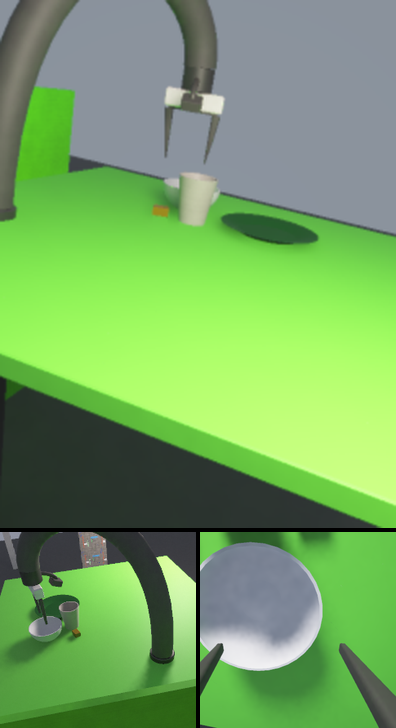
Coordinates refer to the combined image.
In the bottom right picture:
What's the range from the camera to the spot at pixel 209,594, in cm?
Estimated at 20.3 centimetres.
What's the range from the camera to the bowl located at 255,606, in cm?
Estimated at 23.9 centimetres.
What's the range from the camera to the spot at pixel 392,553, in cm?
Estimated at 23.1 centimetres.
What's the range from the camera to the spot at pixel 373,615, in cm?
Estimated at 26.4 centimetres.
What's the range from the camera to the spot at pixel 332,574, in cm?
Estimated at 23.5 centimetres.
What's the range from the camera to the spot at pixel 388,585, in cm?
Estimated at 24.7 centimetres.
